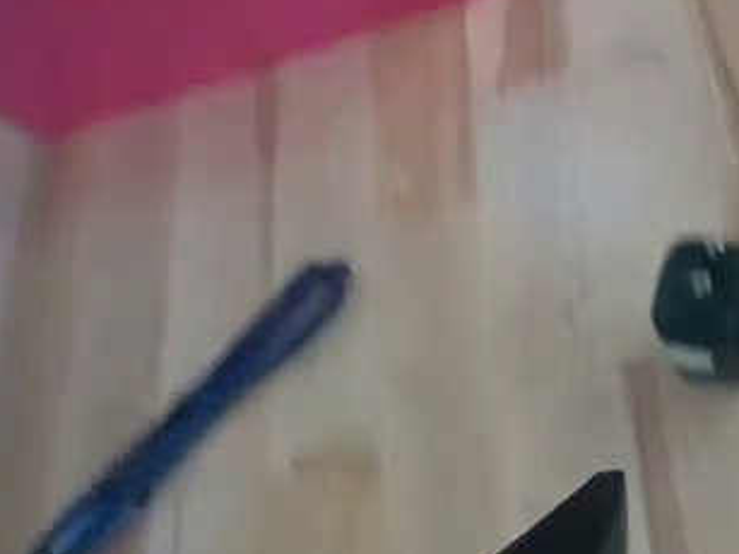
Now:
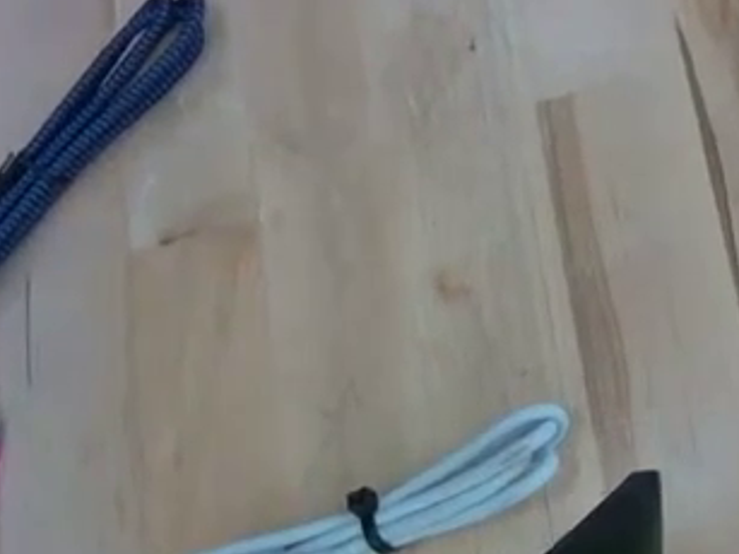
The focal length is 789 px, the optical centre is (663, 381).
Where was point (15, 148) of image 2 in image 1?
[180, 384]
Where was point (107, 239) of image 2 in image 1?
[249, 463]
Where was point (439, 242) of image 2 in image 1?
[536, 480]
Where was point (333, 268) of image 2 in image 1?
[443, 499]
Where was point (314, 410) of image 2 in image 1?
out of view
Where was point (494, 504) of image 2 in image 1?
out of view
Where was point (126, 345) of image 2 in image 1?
out of view
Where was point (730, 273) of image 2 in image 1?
out of view
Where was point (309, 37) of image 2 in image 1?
[433, 298]
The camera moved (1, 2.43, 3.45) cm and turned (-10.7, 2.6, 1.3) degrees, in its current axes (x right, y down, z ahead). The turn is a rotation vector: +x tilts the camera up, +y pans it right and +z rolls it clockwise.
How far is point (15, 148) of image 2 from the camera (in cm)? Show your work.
Match in image 1: (180, 384)
Lens distortion: too large to triangulate
Estimated depth ≈ 24.7 cm
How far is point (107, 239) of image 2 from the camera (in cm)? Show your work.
Match in image 1: (249, 463)
Lens distortion: too large to triangulate
Estimated depth ≈ 23.6 cm
